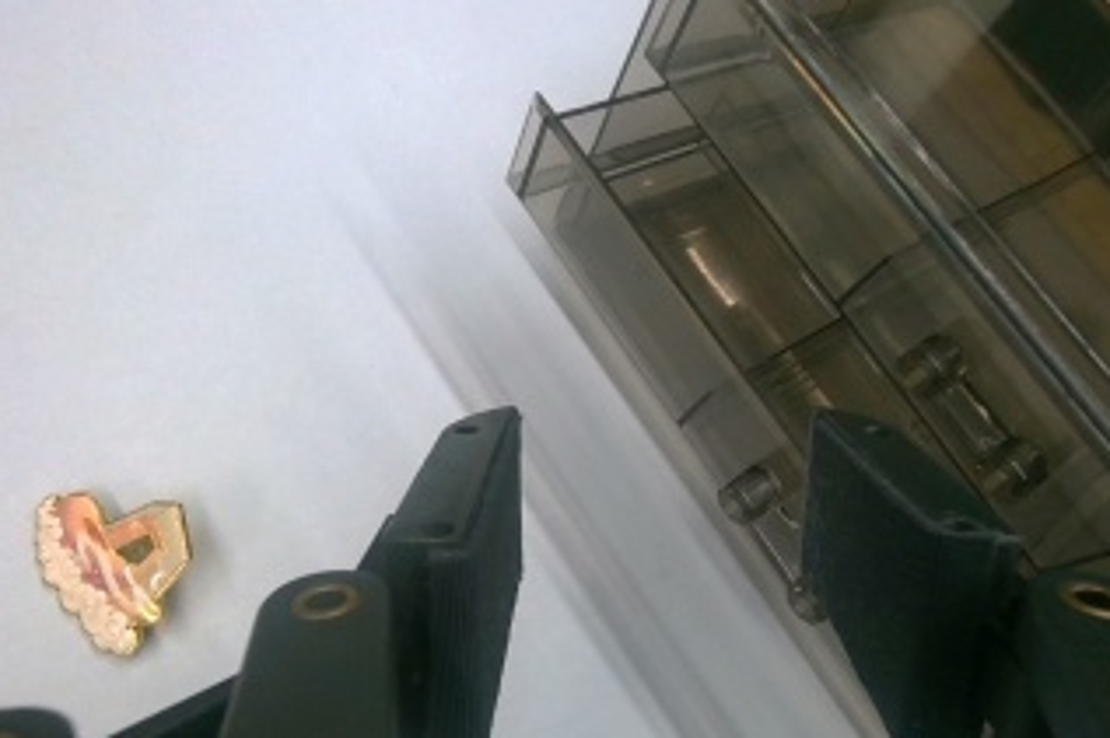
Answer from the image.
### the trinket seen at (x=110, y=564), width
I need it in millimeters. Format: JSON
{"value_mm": 28}

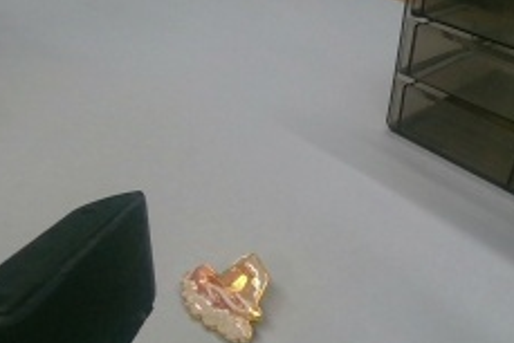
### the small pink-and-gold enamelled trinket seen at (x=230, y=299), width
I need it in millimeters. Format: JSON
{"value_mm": 29}

